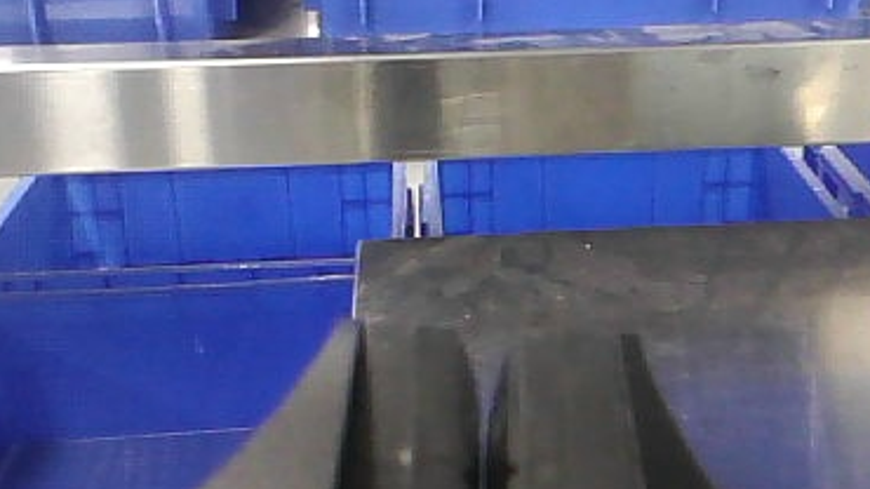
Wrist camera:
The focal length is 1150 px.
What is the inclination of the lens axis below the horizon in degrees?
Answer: approx. 28°
